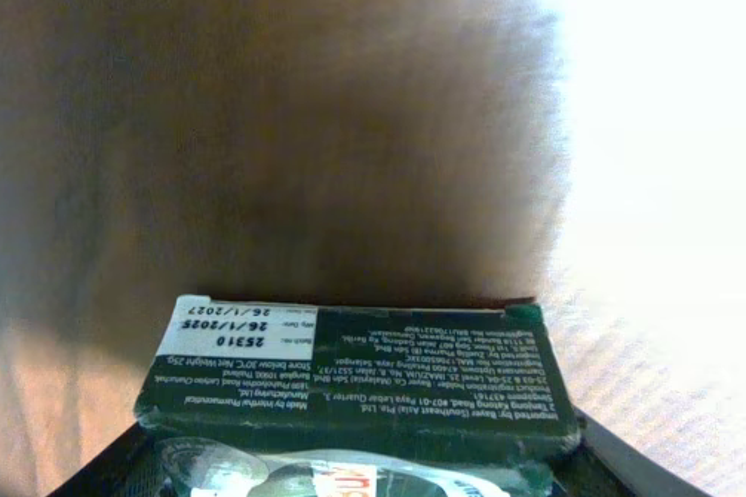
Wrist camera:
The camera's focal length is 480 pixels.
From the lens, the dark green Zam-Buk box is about 7.0 centimetres away.
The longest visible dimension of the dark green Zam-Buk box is 6.1 centimetres.
